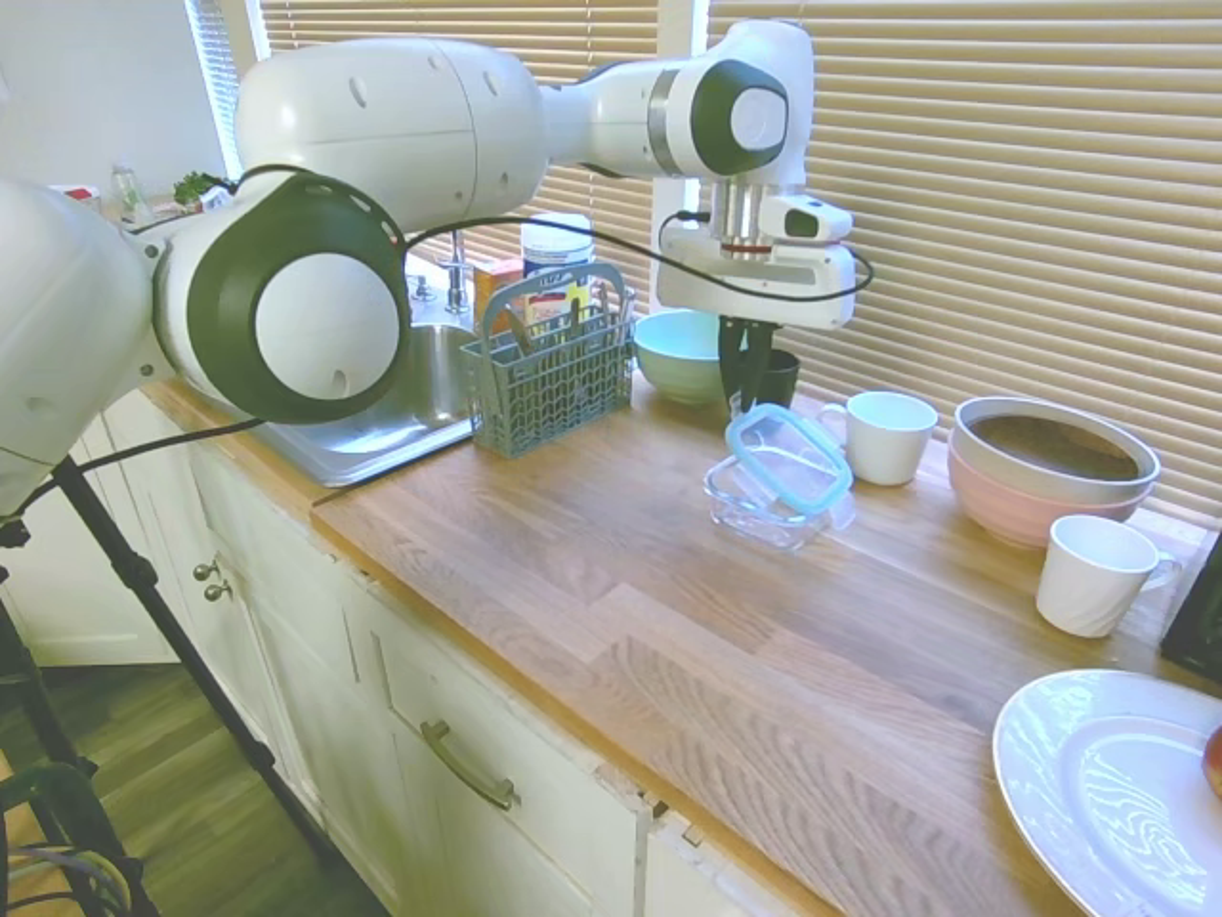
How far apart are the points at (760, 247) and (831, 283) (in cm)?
7.5
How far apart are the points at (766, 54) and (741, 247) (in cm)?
15.9
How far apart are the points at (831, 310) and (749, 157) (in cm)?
15.9
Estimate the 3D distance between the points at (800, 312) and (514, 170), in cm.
34.0
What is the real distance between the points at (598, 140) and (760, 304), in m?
0.21
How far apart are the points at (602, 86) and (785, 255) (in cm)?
21.6
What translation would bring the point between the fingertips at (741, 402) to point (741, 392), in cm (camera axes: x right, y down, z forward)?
-0.3, -0.9, -1.6
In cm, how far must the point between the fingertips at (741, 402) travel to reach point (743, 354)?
5.5
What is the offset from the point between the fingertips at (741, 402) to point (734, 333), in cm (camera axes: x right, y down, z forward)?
-1.3, -6.7, -3.1
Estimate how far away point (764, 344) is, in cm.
73.9
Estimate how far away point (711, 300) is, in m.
0.74
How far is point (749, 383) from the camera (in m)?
0.75
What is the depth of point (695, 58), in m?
0.58
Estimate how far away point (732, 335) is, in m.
0.75
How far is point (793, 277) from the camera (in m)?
0.69
